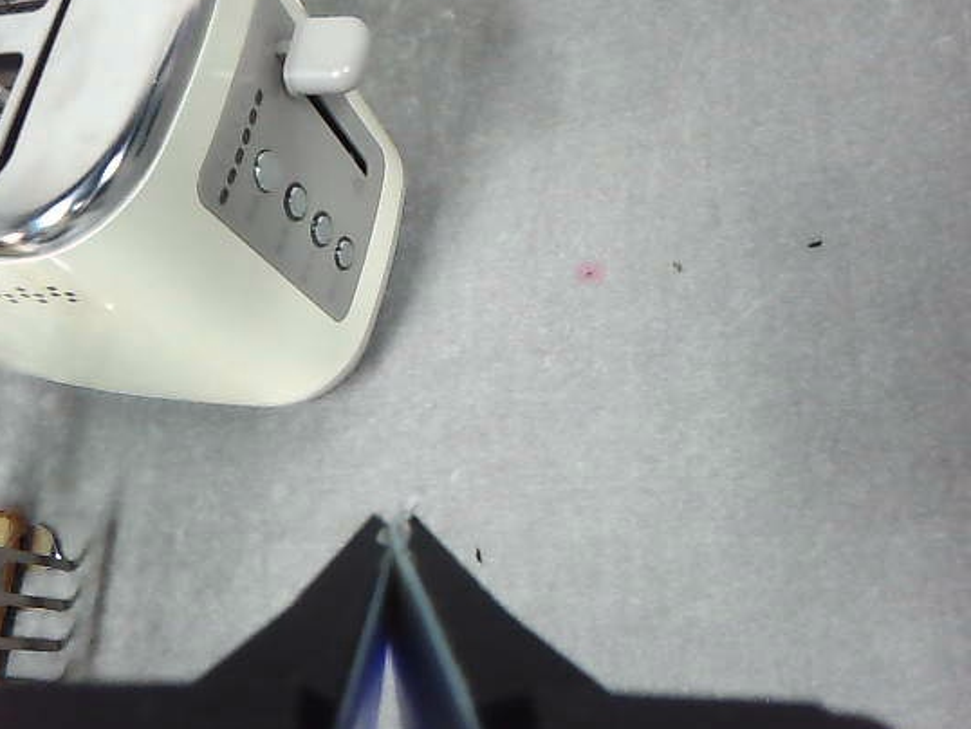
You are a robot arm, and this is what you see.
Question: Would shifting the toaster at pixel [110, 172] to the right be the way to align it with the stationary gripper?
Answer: yes

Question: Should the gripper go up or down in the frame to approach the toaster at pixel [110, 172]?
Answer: up

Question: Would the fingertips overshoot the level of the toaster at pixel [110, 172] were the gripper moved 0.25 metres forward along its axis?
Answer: yes

